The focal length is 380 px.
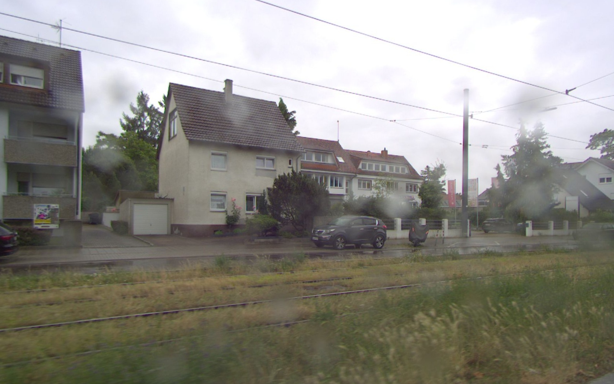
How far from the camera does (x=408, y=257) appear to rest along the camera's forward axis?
1426cm

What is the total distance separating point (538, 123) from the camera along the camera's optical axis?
139 ft

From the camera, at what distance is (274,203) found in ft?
75.3

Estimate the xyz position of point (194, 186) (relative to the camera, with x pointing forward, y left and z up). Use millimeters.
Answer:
(24493, 7283, 306)

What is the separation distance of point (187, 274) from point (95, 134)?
63403 millimetres

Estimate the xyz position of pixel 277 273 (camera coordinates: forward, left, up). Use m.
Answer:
(10.02, 0.79, -2.06)

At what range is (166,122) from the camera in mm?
29427

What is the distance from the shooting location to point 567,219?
138ft

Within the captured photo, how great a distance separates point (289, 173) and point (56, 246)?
12.9 m

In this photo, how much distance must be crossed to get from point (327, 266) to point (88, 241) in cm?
1323

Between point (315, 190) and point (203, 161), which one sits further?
point (203, 161)

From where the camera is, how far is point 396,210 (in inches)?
1114

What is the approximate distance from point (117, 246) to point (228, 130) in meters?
12.5

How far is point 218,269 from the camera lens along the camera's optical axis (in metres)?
10.3

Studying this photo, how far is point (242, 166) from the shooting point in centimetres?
2637

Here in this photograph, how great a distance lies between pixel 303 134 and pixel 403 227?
33.7 metres

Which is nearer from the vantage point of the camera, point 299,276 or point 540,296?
point 540,296

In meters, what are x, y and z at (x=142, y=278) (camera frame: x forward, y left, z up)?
(8.93, 3.97, -2.00)

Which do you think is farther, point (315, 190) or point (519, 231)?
point (519, 231)

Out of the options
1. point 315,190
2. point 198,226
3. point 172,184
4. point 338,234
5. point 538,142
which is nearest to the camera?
point 338,234

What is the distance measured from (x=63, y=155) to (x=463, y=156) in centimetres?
2754

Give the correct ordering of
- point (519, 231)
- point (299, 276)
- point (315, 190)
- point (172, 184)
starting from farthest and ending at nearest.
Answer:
1. point (519, 231)
2. point (172, 184)
3. point (315, 190)
4. point (299, 276)

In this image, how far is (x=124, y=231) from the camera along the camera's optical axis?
83.1 feet
